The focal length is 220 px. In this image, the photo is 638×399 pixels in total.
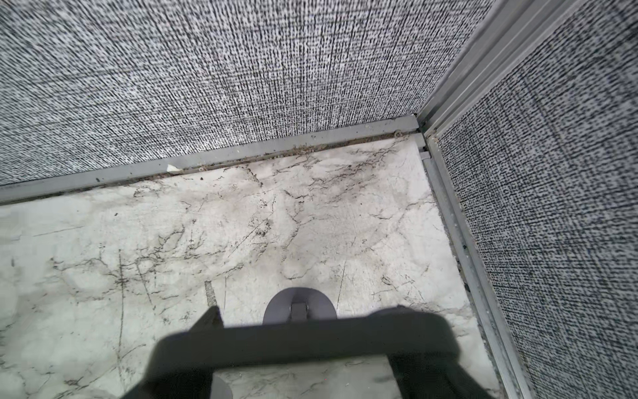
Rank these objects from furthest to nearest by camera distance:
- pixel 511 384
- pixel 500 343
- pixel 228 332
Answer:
pixel 500 343 > pixel 511 384 > pixel 228 332

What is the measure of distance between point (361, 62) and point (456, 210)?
0.237 m

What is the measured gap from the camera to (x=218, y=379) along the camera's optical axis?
0.202 metres

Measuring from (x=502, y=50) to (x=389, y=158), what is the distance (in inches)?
5.99

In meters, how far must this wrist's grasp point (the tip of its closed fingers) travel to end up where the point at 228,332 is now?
0.038

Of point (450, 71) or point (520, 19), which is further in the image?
point (450, 71)

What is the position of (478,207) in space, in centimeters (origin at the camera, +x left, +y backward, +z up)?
(-23.8, -31.7, -1.8)

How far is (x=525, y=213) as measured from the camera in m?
0.256

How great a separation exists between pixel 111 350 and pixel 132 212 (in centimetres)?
13.9

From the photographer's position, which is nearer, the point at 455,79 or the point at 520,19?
the point at 520,19

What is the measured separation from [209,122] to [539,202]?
376 mm

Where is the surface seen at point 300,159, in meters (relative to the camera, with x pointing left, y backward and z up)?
(0.014, -0.300, 0.043)

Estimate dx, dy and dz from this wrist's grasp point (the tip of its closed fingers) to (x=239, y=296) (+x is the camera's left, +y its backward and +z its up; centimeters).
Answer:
(8.2, -15.9, -5.8)

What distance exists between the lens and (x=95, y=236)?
26.6cm

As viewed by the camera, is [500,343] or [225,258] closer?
[225,258]

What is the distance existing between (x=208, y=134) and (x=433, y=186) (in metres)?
0.309

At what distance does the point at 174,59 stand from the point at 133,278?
225 mm

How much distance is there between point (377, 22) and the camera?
204 mm

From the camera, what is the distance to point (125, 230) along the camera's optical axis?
270 millimetres

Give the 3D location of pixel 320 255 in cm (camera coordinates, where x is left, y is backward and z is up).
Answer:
(-1.2, -27.2, -7.0)

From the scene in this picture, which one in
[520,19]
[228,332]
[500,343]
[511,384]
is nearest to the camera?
[228,332]

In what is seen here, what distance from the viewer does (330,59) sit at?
225 millimetres

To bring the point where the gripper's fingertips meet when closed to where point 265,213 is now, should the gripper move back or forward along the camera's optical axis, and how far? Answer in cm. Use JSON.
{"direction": "forward", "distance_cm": 18.8}

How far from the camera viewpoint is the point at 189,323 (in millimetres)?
244

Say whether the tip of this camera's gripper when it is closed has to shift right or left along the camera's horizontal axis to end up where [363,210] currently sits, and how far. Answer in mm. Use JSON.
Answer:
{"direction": "right", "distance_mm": 68}

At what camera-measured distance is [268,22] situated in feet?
0.598

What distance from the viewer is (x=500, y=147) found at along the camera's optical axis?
0.270 metres
